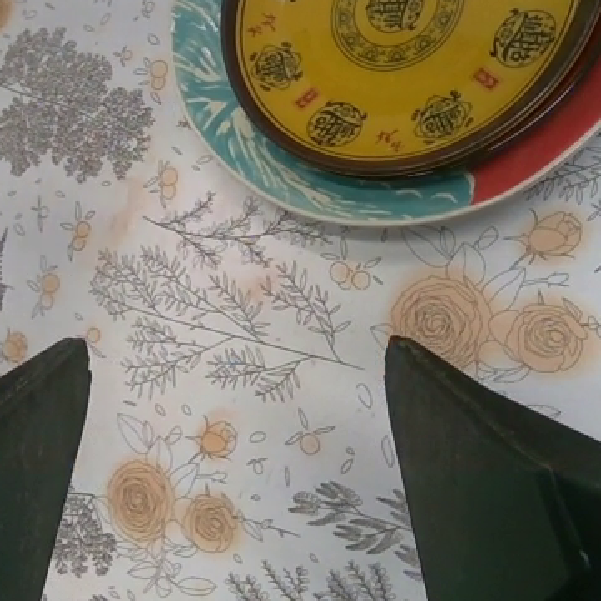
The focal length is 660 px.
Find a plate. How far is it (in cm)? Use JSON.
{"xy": [410, 7], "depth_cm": 26.0}
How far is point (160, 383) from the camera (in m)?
0.327
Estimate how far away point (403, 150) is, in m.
0.248
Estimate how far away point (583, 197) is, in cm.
24.8
